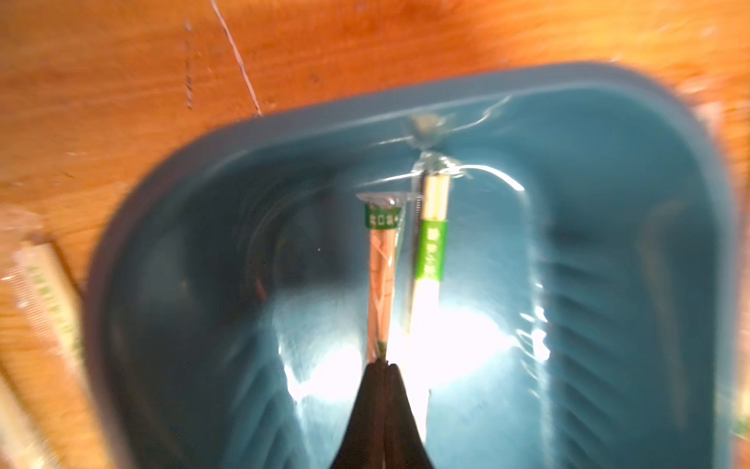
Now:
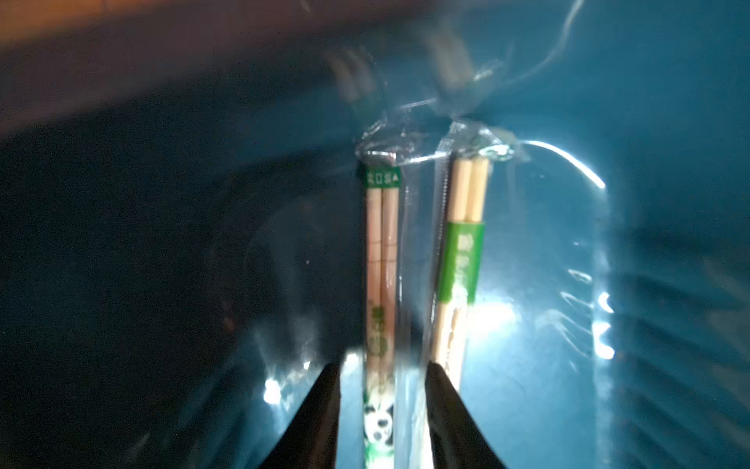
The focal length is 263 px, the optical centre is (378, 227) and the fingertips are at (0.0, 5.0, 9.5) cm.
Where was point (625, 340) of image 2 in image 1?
[552, 313]
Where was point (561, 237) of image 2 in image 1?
[504, 235]
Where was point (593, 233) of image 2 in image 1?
[525, 232]
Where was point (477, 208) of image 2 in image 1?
[441, 210]
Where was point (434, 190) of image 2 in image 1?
[412, 198]
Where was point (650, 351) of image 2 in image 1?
[567, 318]
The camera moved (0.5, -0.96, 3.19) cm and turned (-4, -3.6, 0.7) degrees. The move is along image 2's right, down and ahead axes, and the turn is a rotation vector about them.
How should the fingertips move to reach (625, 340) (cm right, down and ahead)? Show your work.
Same point in image 1: (552, 313)
Lens distortion: small
Without the rotation = (552, 313) rotated by (4, 3.6, -0.7) degrees = (574, 294)
Shift in x = 574 - 625 = -51 px
Pixels from centre = 574 - 378 = 196 px
Depth = (focal length * move right - pixels from centre * move ahead) / shift = (263 * 0.5 - 196 * 3.19) / (-51) = (131.5 - 625.24) / (-51) = -493.74 / (-51) = 9.7 cm
Right of the camera ≈ 9.1 cm
Down from the camera ≈ 3.9 cm
Offset = (right, down, depth) - fingertips = (9.1, 3.9, 9.7) - (0.0, 5.0, 9.5) = (9.1, -1.1, 0.2) cm
Would the fingertips close on that exact spot? no
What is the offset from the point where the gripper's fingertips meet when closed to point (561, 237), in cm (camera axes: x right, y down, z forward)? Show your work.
Same point in image 1: (504, 235)
Lens distortion: small
Without the rotation = (504, 235) rotated by (4, 3.6, -0.7) degrees = (525, 215)
Shift in x = 525 - 561 = -36 px
Pixels from centre = 525 - 378 = 147 px
Depth = (focal length * move right - pixels from centre * move ahead) / shift = (263 * 0.5 - 147 * 3.19) / (-36) = (131.5 - 468.93) / (-36) = -337.43 / (-36) = 9.4 cm
Right of the camera = (x - centre x) * depth / focal length = (561 - 378) * 9.4 / 263 = 6.5 cm
Down from the camera = (y - centre y) * depth / focal length = (237 - 227) * 9.4 / 263 = 0.4 cm
Offset = (right, down, depth) - fingertips = (6.5, 0.4, 9.4) - (0.0, 5.0, 9.5) = (6.5, -4.6, -0.1) cm
Would the fingertips close on that exact spot? no
